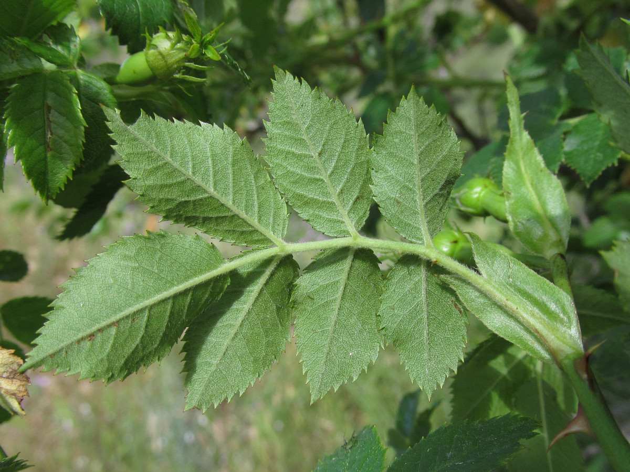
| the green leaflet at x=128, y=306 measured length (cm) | 3.2 |
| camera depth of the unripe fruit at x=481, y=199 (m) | 0.116 |
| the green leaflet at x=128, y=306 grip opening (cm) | 1.7 |
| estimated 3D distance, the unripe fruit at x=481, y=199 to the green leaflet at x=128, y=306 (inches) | 2.6 |
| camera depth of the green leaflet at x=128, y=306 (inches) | 3.4 |
